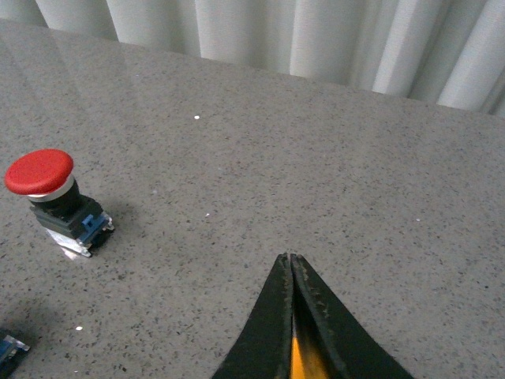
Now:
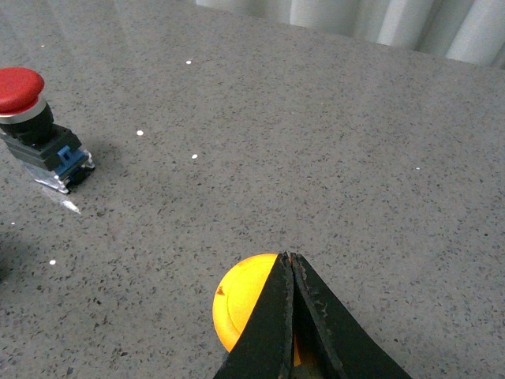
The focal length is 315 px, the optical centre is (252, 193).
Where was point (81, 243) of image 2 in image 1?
[105, 308]
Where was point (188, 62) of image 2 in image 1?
[197, 117]
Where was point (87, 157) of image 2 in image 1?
[108, 221]
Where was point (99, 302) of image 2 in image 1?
[124, 369]
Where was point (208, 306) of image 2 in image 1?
hidden
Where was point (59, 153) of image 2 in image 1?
[84, 222]
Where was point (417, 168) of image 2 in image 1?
[418, 220]
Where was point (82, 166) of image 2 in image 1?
[103, 229]
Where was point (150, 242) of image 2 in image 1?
[170, 305]
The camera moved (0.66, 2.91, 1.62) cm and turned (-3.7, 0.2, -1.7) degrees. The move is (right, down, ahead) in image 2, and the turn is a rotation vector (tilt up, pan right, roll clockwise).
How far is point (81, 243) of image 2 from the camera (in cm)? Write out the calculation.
In image 1: (105, 308)
Lens distortion: small
Without the rotation = (105, 308) rotated by (3.7, -0.2, 1.7) degrees = (104, 281)
Shift in y = 281 - 243 = 38 px
Pixels from centre = 281 - 193 = 88 px
Depth = (focal length * move down - pixels from centre * move ahead) / shift = (315 * 2.91 - 88 * 1.62) / 38 = (916.65 - 142.56) / 38 = 774.09 / 38 = 20.4 cm
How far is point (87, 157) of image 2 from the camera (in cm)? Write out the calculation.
In image 1: (108, 221)
Lens distortion: small
Without the rotation = (108, 221) rotated by (3.7, -0.2, 1.7) degrees = (107, 196)
Shift in y = 196 - 157 = 39 px
Pixels from centre = 196 - 193 = 3 px
Depth = (focal length * move down - pixels from centre * move ahead) / shift = (315 * 2.91 - 3 * 1.62) / 39 = (916.65 - 4.86) / 39 = 911.79 / 39 = 23.4 cm
